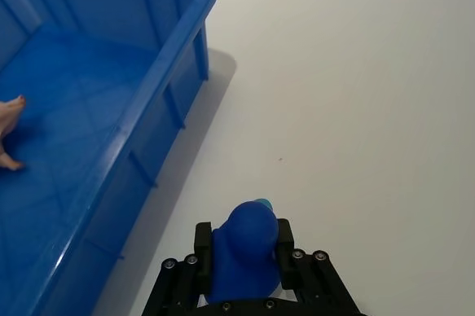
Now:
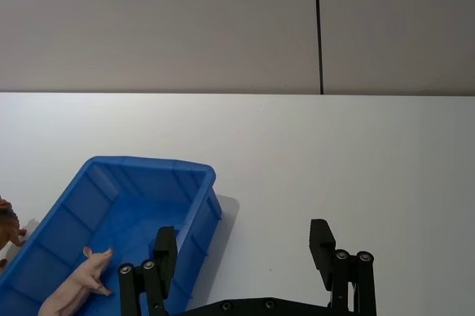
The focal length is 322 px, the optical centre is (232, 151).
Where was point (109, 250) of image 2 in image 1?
[18, 99]
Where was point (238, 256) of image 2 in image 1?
[231, 134]
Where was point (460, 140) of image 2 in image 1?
out of view
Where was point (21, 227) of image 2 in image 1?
out of view
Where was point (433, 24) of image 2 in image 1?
out of view
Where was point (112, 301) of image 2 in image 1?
[20, 180]
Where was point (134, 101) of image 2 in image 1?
out of view
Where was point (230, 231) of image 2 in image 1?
[220, 99]
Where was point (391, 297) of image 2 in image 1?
[451, 211]
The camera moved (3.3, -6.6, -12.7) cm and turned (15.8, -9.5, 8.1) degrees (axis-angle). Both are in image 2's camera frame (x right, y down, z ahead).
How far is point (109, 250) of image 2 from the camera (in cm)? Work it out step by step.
Same point in image 1: (18, 99)
Lens distortion: small
Without the rotation = (18, 99) rotated by (-15.8, 9.5, -8.1) degrees = (88, 214)
Disparity in y = 214 - 250 = -36 px
Pixels from centre = 214 - 151 = 63 px
Depth = (focal length × move down - pixels from centre × move ahead) / disparity = (322 × (-6.6) - 63 × (-12.7)) / (-36) = (-2125.2 - (-800.1)) / (-36) = -1325.1 / (-36) = 36.8 cm
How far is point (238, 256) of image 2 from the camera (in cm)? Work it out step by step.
Same point in image 1: (231, 134)
Lens distortion: small
Without the rotation = (231, 134) rotated by (-15.8, 9.5, -8.1) degrees = (290, 221)
Disparity in x = 290 - 238 = 52 px
Pixels from centre = 290 - 232 = 58 px
Depth = (focal length × move right - pixels from centre × move ahead) / disparity = (322 × 3.3 - 58 × (-12.7)) / 52 = (1062.6 - (-736.6)) / 52 = 1799.2 / 52 = 34.6 cm
